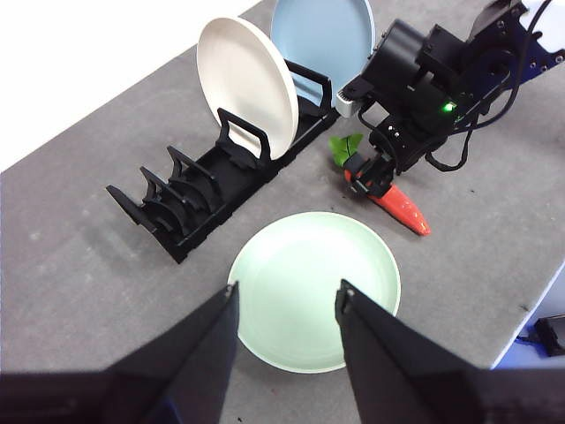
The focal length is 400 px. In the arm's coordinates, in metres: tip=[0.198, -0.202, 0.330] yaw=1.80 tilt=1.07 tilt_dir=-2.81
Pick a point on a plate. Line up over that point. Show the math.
Plate: at (289, 269)
Spot straight below the gripper: below the picture
Error right in the picture ≈ -0.057 m
Error up in the picture ≈ 0.206 m
Picture right, in the arm's axes = (cos(yaw), sin(yaw)) = (cos(1.80), sin(1.80)) = (-0.227, 0.974)
Picture up, in the arm's axes = (-sin(yaw), cos(yaw)) = (-0.974, -0.227)
Move = error right × picture right + error up × picture up = -0.057 × (-0.227, 0.974) + 0.206 × (-0.974, -0.227) = (-0.188, -0.102) m
New position = tip + move = (0.198, -0.202) + (-0.188, -0.102) = (0.010, -0.304) m
Length of the move = √((-0.188)² + (-0.102)²) = 0.214 m
Already lined up (within 0.02 m)? 0.214 ≥ 0.02, so no
